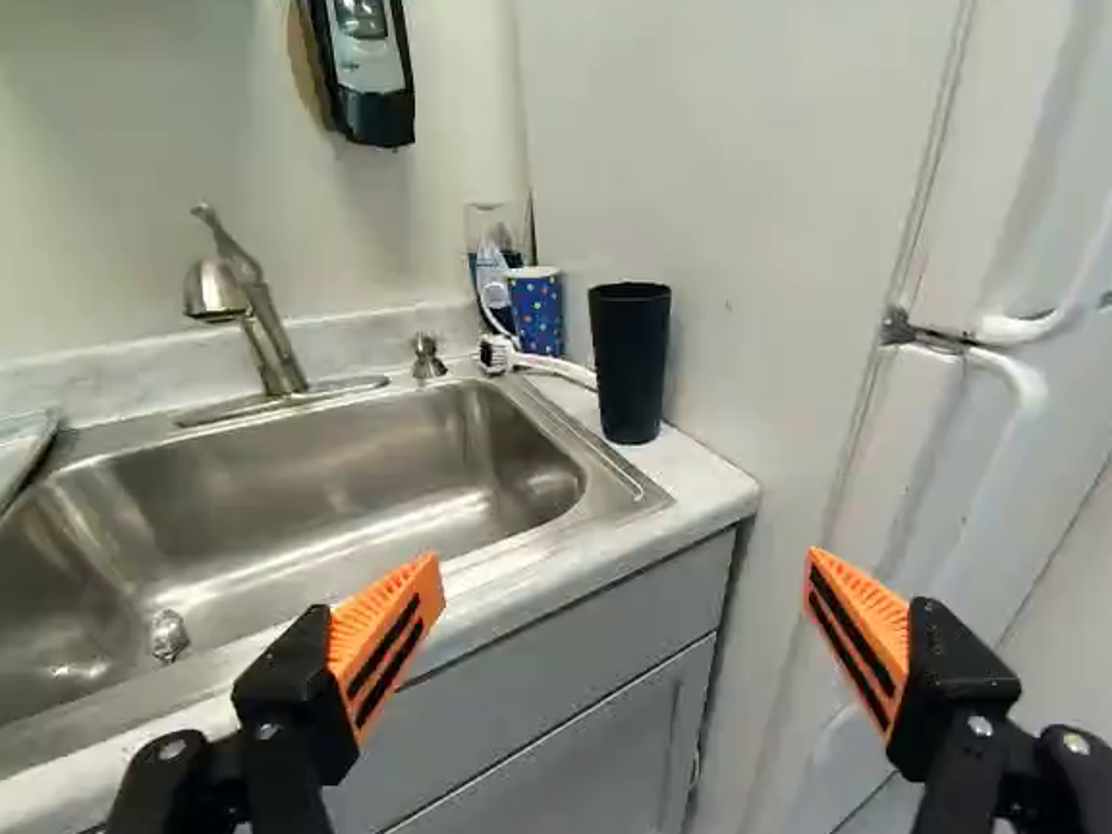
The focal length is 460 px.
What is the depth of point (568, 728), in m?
0.47
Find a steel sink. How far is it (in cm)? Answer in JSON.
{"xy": [311, 481], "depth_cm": 64.7}
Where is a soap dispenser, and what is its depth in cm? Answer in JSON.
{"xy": [356, 53], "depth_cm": 53.5}
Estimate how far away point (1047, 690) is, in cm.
92.1
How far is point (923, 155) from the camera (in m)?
0.27
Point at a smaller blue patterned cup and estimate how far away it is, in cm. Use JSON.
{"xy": [539, 311], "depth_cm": 71.1}
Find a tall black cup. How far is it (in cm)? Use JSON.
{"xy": [630, 361], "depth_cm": 47.6}
